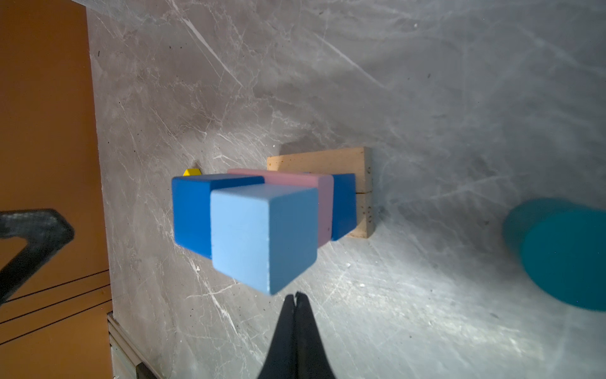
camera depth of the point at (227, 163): 8 inches
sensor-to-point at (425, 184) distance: 5 inches
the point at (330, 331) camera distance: 6 inches
